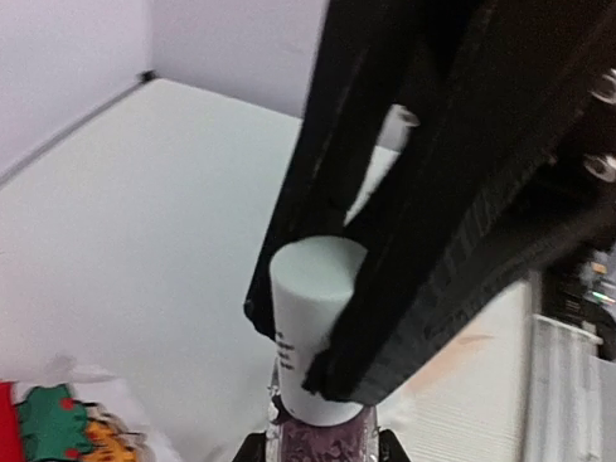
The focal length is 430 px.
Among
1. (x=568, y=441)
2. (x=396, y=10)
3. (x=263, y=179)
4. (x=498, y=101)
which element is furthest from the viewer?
(x=263, y=179)

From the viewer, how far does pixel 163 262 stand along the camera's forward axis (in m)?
0.453

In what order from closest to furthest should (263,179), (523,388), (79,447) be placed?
(79,447), (523,388), (263,179)

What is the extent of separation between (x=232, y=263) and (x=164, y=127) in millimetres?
302

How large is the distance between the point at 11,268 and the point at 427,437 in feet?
1.548

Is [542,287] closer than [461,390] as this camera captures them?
No

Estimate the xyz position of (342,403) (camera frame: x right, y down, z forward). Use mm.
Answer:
(6, 29, 69)

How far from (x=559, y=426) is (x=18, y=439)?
47.9cm

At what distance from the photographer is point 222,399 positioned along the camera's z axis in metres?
0.354

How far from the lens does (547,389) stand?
1.265ft

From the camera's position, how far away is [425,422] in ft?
1.184

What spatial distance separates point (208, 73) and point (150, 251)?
0.436 m

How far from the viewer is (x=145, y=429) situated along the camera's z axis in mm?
290

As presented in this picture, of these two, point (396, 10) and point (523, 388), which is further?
point (523, 388)

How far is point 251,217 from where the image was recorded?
1.721ft

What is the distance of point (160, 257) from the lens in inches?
18.03

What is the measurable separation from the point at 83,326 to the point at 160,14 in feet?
1.996

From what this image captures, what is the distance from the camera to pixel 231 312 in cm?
42.1

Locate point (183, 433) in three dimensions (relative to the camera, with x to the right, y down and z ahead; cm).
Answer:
(-10.6, 17.0, 32.4)

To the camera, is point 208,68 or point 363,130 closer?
point 363,130

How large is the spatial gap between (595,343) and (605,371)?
42 millimetres

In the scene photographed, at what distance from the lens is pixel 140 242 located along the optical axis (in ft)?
1.540

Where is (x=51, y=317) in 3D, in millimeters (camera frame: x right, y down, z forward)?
(-261, 88, 377)
